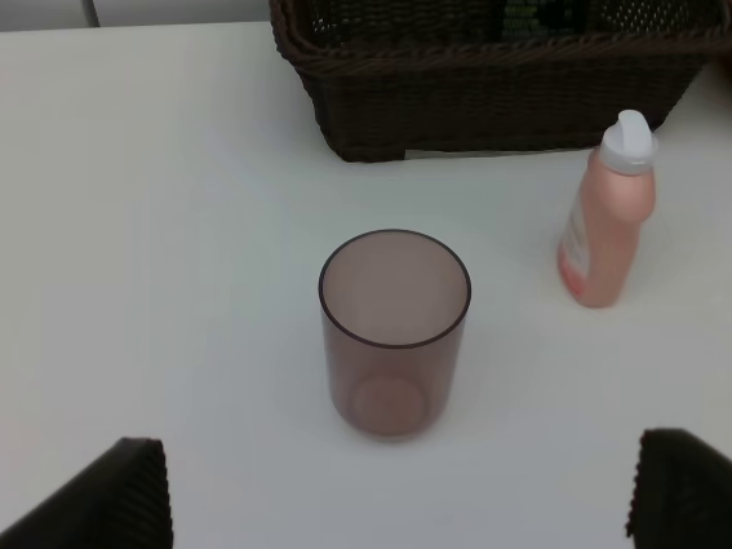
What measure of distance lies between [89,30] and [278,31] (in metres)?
0.24

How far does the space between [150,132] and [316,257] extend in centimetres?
17.0

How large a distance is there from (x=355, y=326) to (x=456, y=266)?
0.07 m

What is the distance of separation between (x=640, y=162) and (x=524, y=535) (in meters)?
0.20

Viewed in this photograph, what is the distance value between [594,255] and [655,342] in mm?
65

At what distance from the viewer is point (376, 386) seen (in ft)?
1.19

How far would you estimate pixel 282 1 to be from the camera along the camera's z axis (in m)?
0.51

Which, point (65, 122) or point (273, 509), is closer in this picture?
point (273, 509)

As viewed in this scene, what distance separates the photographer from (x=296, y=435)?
415 millimetres

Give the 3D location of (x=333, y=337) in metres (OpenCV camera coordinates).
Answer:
(-0.014, 0.028, 0.351)

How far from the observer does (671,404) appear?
0.43 meters

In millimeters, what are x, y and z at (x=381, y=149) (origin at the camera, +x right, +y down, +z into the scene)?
(11, -86, 539)

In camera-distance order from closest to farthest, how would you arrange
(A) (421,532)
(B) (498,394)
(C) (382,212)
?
(A) (421,532)
(B) (498,394)
(C) (382,212)

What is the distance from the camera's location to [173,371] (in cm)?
44.0

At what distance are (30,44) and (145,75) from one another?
0.339 feet

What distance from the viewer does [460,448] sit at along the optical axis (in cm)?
41.3

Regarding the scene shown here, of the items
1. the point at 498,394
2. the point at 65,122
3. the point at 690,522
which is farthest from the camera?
the point at 65,122

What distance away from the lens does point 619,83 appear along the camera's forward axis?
0.51 metres

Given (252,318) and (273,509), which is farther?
(252,318)

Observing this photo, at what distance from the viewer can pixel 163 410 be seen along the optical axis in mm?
424

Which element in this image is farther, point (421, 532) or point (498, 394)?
point (498, 394)

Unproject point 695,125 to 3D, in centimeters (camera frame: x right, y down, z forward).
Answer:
(24.4, -11.0, 58.4)

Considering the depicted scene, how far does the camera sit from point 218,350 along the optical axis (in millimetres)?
448
